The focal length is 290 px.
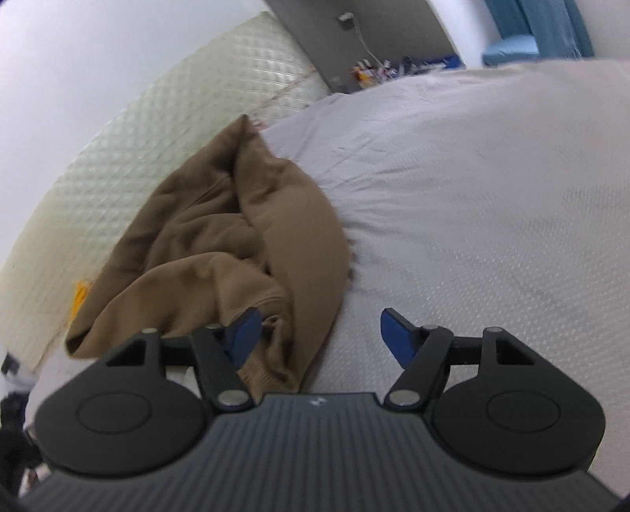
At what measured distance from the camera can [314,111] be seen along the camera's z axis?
0.845 m

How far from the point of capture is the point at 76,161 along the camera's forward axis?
2.398 feet

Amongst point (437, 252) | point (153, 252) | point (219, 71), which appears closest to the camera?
point (437, 252)

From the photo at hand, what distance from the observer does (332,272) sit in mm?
290

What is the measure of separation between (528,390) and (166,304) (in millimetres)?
399

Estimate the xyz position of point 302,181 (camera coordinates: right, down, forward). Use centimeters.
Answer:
(-2.7, -9.9, 43.7)

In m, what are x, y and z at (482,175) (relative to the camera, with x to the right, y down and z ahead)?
(0.194, -0.086, 0.307)

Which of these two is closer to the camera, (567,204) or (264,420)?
(264,420)

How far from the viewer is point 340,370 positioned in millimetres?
244

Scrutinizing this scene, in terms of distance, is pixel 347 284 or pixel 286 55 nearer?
pixel 347 284

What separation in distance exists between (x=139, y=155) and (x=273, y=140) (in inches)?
19.90

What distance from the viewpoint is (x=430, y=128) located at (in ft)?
1.452

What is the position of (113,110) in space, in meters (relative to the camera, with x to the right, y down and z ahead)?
(-0.779, -0.514, 0.809)

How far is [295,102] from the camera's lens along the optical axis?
3.537ft

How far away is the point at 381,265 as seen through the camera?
31.1cm

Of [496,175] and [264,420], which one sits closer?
[264,420]

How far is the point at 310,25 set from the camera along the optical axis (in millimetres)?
1067

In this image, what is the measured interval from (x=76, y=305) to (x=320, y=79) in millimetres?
1318

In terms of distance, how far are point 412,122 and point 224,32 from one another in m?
0.921

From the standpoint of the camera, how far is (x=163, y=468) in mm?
34

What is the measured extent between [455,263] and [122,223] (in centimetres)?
101.3

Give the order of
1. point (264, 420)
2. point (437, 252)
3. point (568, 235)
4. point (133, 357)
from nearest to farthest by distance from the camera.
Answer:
point (264, 420)
point (133, 357)
point (568, 235)
point (437, 252)

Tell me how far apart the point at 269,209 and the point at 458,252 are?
245mm
